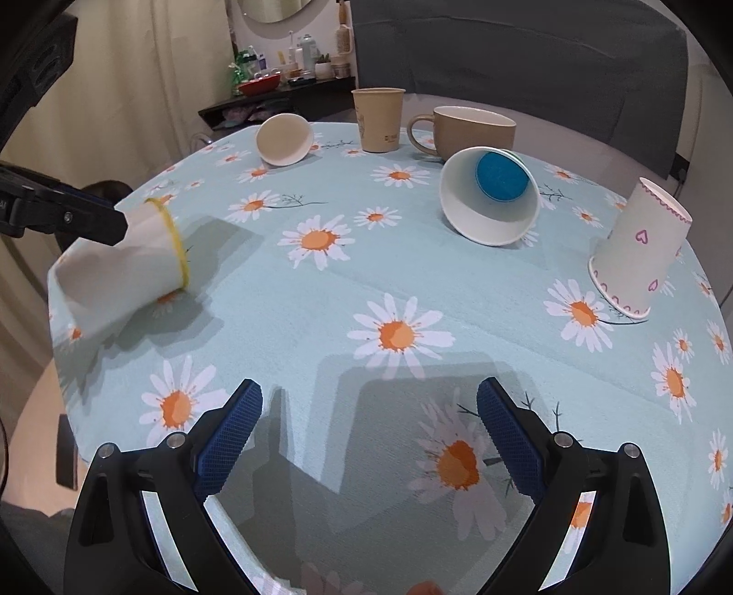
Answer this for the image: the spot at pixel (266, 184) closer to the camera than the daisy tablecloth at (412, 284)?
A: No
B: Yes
A
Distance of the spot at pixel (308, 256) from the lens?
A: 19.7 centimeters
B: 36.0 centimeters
A
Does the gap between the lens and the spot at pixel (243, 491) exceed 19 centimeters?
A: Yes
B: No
B
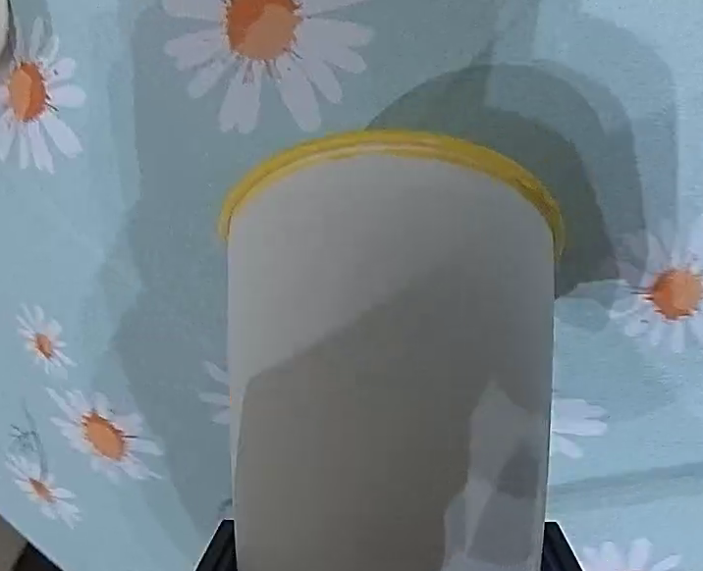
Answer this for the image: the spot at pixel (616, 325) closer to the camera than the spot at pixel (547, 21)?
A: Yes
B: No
B
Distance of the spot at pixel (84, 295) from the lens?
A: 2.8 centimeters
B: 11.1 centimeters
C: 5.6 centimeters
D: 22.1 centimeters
D
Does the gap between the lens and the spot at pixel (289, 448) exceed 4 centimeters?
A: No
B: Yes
B
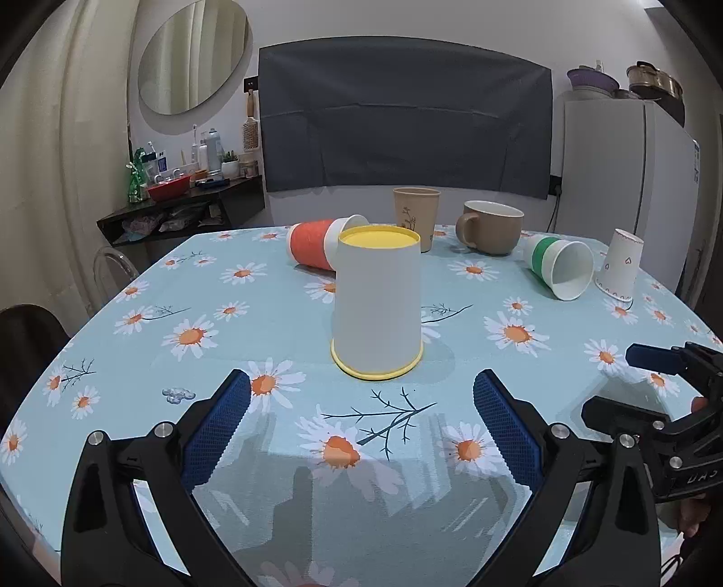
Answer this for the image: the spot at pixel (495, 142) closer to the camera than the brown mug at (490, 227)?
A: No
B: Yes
A
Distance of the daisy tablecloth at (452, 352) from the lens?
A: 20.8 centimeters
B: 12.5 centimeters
A
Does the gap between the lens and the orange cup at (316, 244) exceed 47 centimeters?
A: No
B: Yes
A
